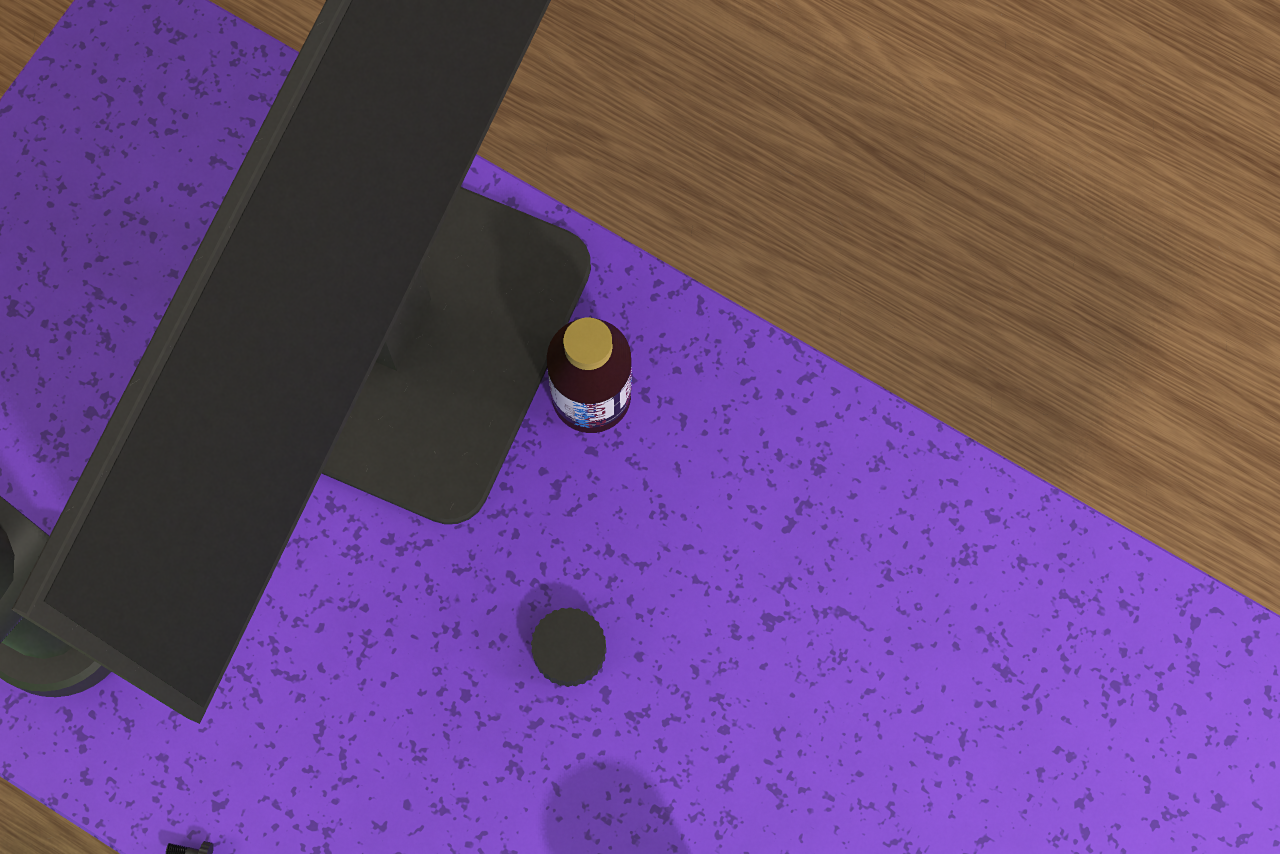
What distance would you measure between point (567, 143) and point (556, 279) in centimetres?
102.0

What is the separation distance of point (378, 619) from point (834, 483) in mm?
314

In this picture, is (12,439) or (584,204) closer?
(12,439)

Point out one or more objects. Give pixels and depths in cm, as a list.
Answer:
- cap (568, 647): 133.4 cm

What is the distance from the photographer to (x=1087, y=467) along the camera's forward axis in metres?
2.310

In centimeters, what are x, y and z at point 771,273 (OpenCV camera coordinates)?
(14.9, -17.4, 236.7)

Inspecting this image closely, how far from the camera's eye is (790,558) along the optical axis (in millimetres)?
1374

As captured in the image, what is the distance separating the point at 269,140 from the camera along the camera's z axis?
934 mm

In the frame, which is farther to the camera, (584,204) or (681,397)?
(584,204)

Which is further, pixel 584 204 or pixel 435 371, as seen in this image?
pixel 584 204

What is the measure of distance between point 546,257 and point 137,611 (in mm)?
482

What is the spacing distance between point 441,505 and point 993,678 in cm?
37.7

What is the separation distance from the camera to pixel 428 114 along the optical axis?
46.09 inches

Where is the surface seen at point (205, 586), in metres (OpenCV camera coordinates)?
(-0.233, 0.086, 1.119)

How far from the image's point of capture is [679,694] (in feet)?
4.429

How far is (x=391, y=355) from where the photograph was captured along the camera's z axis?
1364 millimetres

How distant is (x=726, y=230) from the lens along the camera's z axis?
2380 mm

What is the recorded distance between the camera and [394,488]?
1.374m
